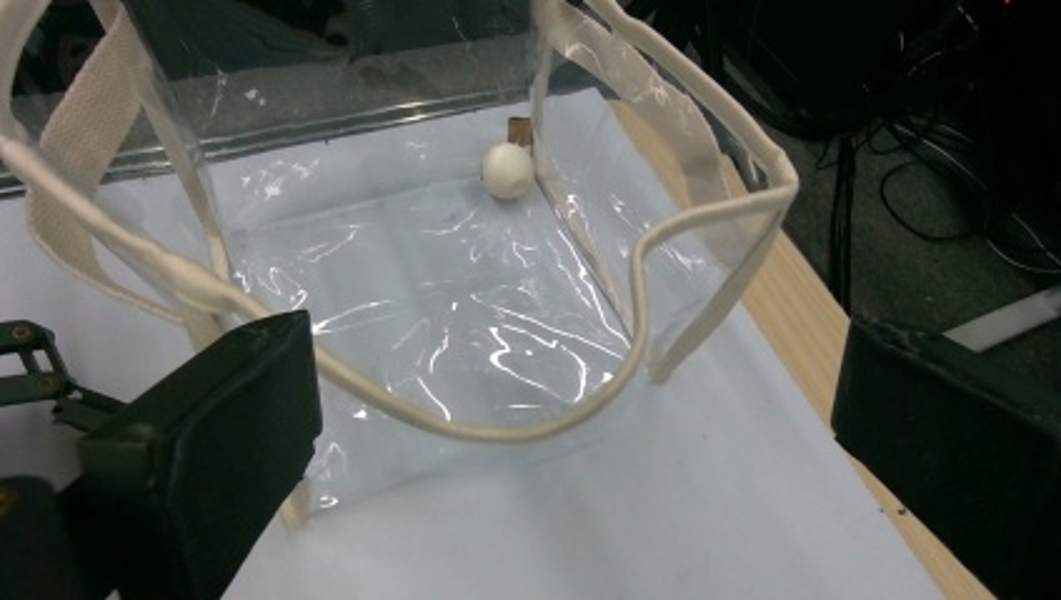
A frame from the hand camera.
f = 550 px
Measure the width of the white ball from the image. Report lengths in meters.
about 0.038 m
